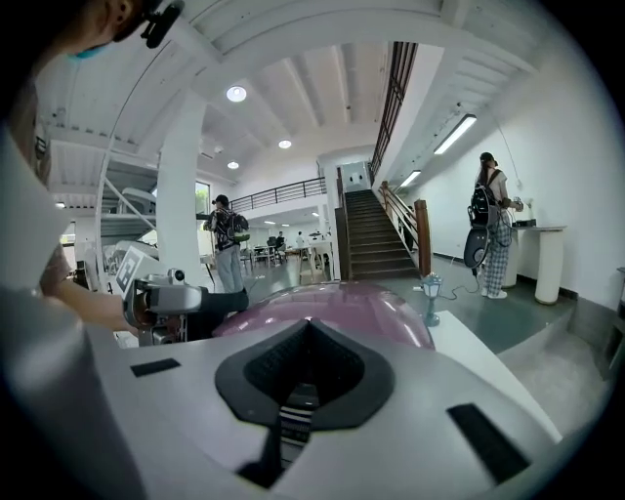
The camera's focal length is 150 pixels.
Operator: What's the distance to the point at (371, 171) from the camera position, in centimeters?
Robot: 555.6 cm
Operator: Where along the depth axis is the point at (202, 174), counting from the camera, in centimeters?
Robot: 590.9 cm
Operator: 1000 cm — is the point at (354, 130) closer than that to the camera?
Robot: yes
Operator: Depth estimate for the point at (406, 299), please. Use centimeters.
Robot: 156.6 cm
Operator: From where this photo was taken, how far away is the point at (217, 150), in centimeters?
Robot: 544.7 cm
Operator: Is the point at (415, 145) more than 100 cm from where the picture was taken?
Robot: yes
